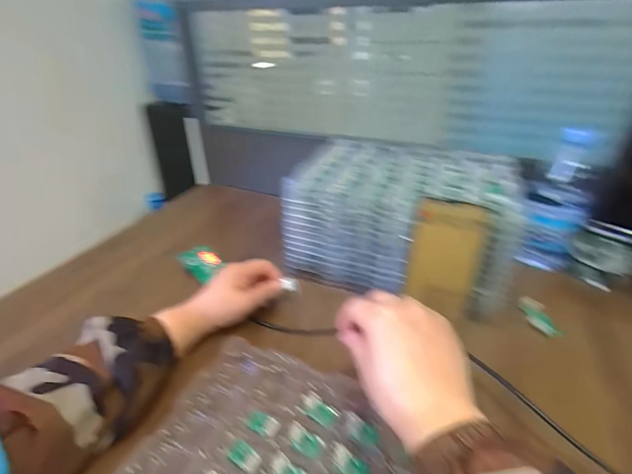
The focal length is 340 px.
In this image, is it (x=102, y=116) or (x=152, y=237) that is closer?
(x=152, y=237)

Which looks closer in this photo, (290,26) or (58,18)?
(290,26)

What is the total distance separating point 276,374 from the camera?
338 mm

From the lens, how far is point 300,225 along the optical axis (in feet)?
1.436

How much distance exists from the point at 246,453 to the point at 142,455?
83 mm

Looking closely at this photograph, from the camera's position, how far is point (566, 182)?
0.445m

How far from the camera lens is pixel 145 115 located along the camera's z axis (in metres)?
1.308

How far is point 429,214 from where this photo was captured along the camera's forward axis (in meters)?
0.359

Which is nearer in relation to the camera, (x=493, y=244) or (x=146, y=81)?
(x=493, y=244)

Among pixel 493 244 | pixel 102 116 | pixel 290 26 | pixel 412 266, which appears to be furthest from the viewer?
pixel 102 116

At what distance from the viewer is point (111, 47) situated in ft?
3.777

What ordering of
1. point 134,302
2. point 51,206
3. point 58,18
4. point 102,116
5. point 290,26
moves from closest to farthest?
point 134,302
point 290,26
point 51,206
point 58,18
point 102,116

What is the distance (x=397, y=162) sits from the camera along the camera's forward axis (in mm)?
510

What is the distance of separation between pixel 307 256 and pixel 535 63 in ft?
1.313

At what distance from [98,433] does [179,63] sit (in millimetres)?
1023

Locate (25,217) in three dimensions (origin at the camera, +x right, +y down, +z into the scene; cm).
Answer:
(-72.0, -5.0, 83.6)

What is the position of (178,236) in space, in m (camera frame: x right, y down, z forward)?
(-0.227, 0.000, 0.555)

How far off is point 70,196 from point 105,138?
2.207 ft

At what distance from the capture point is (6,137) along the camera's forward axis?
2.642 feet

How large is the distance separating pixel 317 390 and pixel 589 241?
443mm

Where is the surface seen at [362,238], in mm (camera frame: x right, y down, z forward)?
(58, 2, 417)

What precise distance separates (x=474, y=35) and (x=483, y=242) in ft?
0.943

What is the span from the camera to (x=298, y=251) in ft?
1.511
